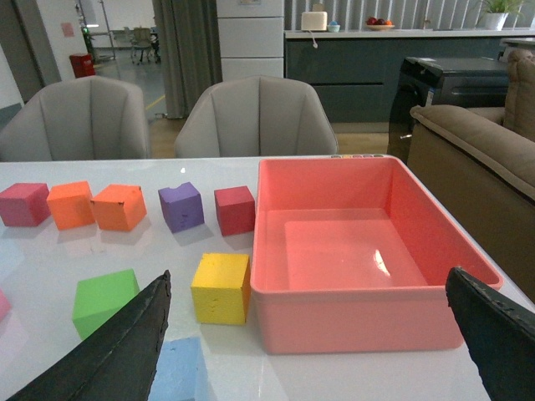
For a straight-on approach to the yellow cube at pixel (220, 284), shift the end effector 6.3 cm left and 20.0 cm down.
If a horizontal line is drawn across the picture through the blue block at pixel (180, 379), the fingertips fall above it.
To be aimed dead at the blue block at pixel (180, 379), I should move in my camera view down.
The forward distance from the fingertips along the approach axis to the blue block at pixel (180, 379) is 9.3 cm.
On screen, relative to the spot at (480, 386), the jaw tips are higher.
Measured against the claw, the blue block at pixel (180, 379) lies left.
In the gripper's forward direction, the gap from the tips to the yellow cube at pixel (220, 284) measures 20.8 cm.
